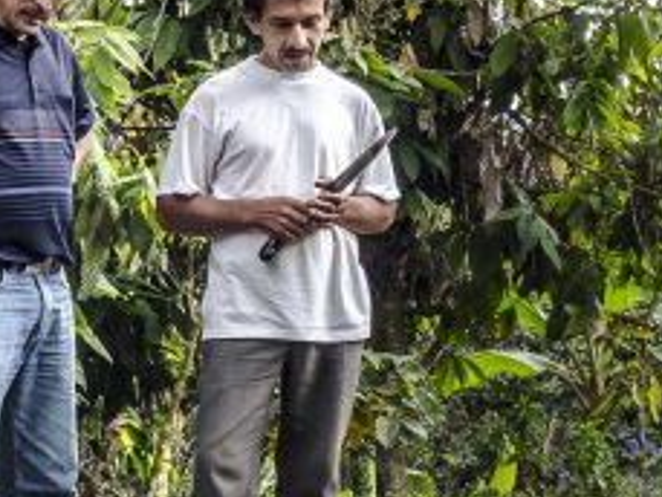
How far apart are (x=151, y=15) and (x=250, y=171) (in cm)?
308

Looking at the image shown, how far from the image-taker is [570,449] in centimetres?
905

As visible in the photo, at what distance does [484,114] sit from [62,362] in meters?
3.41

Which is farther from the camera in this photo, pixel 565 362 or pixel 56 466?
pixel 565 362

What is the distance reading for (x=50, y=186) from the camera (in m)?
4.69

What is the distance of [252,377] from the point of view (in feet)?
15.5

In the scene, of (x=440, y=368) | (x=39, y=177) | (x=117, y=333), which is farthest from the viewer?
(x=440, y=368)

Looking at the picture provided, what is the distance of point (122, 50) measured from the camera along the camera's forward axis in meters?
5.77

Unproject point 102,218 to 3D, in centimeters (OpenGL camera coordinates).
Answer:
(-62, 8, -580)

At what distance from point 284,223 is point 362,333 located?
1.16 ft

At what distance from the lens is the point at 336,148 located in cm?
484

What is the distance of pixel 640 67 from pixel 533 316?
1094mm

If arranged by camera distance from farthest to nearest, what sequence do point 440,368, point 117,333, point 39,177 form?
point 440,368 → point 117,333 → point 39,177

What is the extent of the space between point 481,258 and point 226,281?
318cm

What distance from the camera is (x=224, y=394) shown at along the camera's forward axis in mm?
4719

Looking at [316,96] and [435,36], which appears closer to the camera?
[316,96]

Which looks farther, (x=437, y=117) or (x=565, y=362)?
(x=565, y=362)

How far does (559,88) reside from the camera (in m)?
7.82

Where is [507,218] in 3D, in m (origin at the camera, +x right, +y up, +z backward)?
(0.62, 0.11, -7.70)

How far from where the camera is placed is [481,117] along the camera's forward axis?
25.9 feet

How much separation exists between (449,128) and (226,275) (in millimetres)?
3309

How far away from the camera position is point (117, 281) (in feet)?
22.3

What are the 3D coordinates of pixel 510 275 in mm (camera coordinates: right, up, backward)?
(670, -104, -8134)
